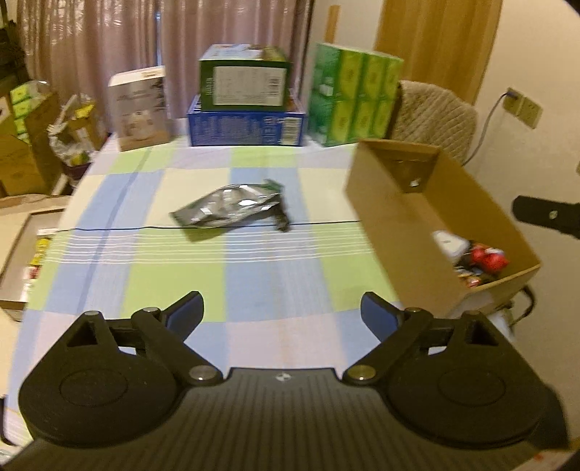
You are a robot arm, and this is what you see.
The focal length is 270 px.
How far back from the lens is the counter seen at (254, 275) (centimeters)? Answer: 38.6 cm, roughly.
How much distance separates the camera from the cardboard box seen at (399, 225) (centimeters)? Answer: 35.8 cm.
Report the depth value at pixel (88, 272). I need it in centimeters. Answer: Close to 34.3 cm.
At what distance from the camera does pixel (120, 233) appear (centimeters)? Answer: Estimated at 40.7 cm.
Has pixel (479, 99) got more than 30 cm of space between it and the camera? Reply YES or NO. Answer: YES
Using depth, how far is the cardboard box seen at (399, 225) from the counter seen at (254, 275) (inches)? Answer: approx 8.6 in
